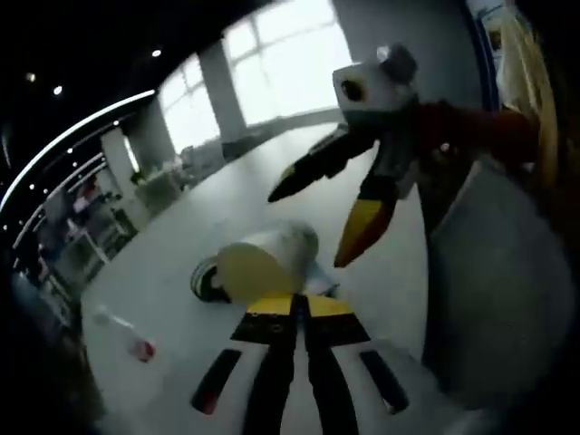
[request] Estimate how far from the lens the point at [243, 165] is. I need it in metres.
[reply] 1.18 m
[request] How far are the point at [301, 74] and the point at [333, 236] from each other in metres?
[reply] 2.32 m
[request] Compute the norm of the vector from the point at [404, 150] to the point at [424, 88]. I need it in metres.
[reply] 2.19 m
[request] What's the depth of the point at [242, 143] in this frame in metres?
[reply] 2.51 m
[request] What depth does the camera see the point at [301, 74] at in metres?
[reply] 1.93 m
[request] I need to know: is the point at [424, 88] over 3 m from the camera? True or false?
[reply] False
